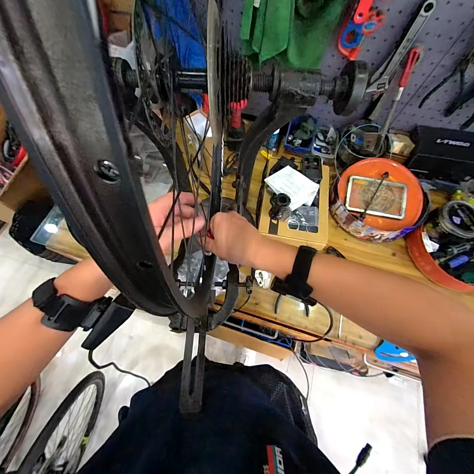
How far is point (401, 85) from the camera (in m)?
0.664
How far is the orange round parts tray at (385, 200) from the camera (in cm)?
73.1
